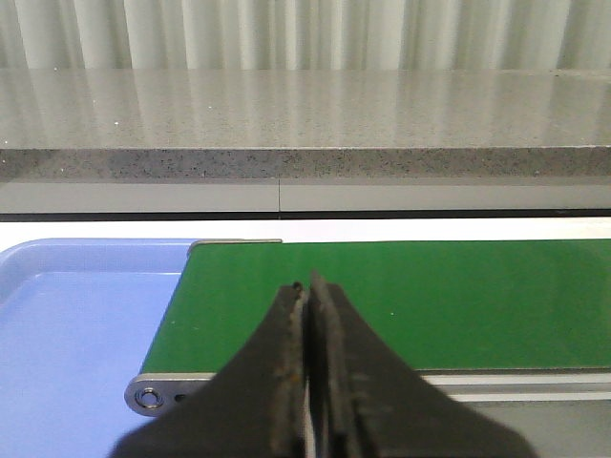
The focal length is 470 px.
Seen from the camera, the light blue tray at (76,325) lies at a depth of 40.1 centimetres.
When the spot at pixel (137,64) and the spot at pixel (23,418) are compared by camera distance, the farther is the spot at pixel (137,64).
The picture puts the green conveyor belt at (410,295) at a depth of 32.7 centimetres.
Of the spot at pixel (194,263) and the spot at pixel (129,181), the more distant from the viewpoint is the spot at pixel (129,181).
Measured from the camera, the spot at pixel (190,22) sits behind the spot at pixel (160,159) by 40.4 centimetres.
